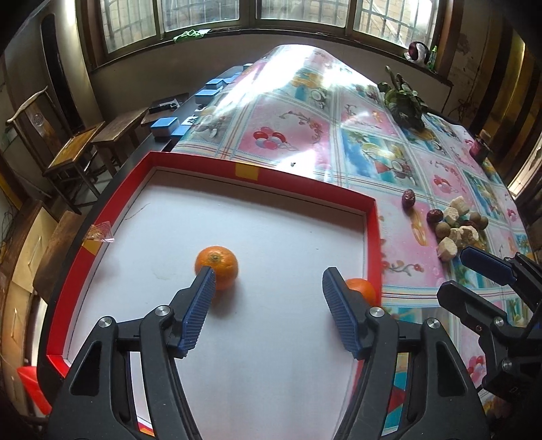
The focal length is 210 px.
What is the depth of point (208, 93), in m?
0.319
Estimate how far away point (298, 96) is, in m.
0.316
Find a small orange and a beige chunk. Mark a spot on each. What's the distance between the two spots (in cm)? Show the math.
Small orange: pixel (221, 259), depth ≈ 14.2 cm
Beige chunk: pixel (446, 249), depth ≈ 17.0 cm
Gap in the image plane ≈ 23.6 cm
Depth gap = 17.0 - 14.2 = 2.8 cm
Straight-line distance = √(gap in the image plane² + depth gap²) = √(23.6² + 2.8²) = 23.8 cm
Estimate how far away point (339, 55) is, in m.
0.862
